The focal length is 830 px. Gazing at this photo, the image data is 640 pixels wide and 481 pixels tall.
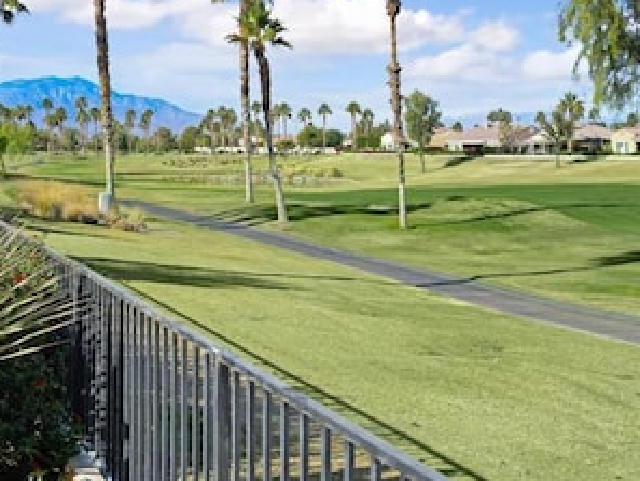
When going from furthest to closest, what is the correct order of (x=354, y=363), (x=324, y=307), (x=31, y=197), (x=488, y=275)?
(x=31, y=197), (x=488, y=275), (x=324, y=307), (x=354, y=363)

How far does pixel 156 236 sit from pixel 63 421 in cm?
2617

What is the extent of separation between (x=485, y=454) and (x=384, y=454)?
16.3ft

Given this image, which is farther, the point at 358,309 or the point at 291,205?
the point at 291,205

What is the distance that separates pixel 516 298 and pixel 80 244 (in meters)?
11.6

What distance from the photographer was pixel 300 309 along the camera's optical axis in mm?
14802

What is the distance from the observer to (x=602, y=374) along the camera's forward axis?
11505mm

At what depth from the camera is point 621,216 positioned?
43.8 meters

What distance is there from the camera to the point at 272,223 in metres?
45.0

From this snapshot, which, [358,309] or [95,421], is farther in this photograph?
[358,309]

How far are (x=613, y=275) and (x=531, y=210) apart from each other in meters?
16.7

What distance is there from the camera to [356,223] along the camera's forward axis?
144 ft

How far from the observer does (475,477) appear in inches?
265

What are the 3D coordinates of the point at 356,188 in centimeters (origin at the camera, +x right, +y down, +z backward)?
(341, -472, -7490)

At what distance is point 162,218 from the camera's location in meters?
44.4

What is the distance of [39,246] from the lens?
8618mm

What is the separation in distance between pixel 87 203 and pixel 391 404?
31.0 m

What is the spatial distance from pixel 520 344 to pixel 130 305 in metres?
9.40

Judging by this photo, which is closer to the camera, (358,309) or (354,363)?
(354,363)

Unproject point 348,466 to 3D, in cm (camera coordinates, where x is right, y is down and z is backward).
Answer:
(11, 78, -300)

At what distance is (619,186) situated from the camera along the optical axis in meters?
62.6

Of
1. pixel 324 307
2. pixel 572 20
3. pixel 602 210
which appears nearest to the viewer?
pixel 324 307

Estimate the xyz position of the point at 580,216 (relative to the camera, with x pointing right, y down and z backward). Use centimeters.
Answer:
(1402, -123, -4319)
